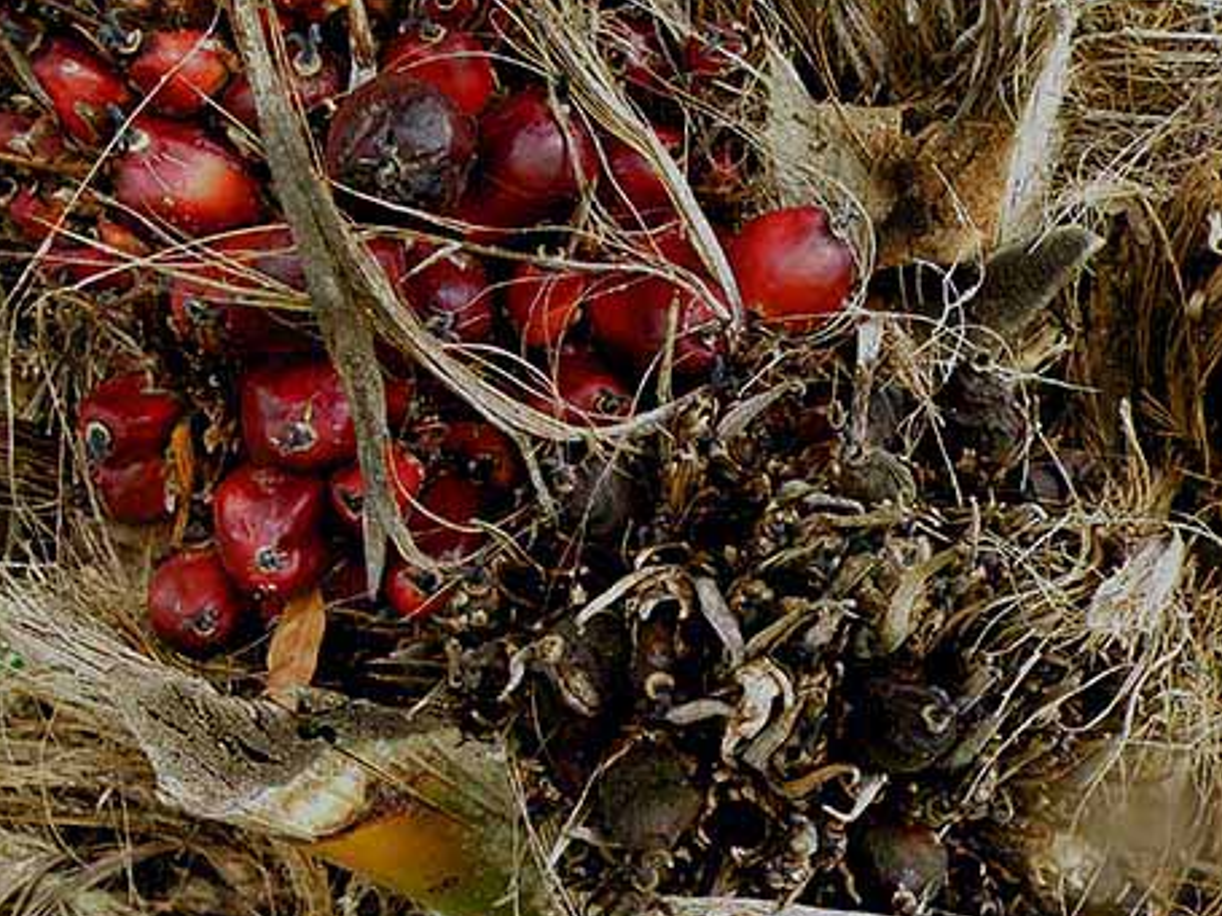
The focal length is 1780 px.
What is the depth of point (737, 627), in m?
0.458
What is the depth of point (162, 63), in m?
0.451
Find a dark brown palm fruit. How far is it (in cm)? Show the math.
Location: (401, 143)
Edge pixels: (334, 122), (474, 165)
Apparent span = √((474 - 334)² + (165 - 122)²) = 146 px
Real span ≈ 3.6 cm
Depth = focal length × real span / apparent span = 1780 × 3.6 / 146 = 43.9 cm
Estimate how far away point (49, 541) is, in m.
0.548
